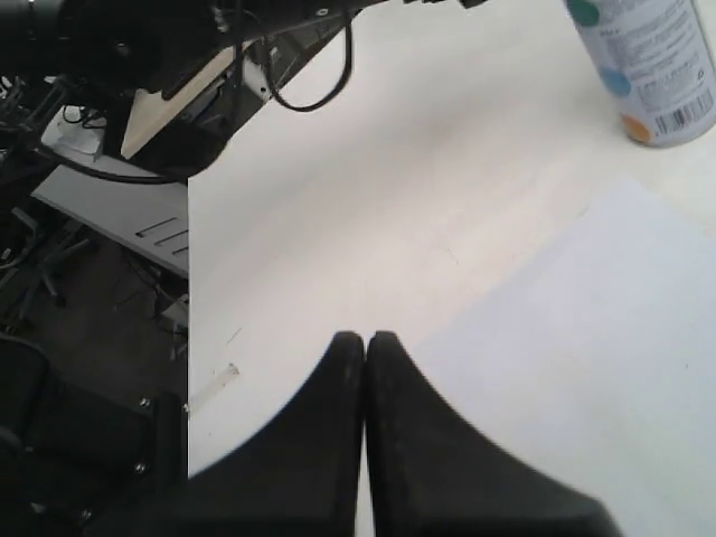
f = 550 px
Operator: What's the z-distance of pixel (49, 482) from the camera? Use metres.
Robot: Depth: 0.484 metres.
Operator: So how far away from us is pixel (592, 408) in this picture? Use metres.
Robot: It's 0.293 metres away.
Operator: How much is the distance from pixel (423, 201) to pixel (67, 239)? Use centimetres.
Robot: 469.3 centimetres
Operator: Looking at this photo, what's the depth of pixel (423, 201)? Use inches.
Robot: Estimated at 19.3 inches.
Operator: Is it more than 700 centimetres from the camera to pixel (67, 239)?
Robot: No
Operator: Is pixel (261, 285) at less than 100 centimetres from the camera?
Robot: Yes
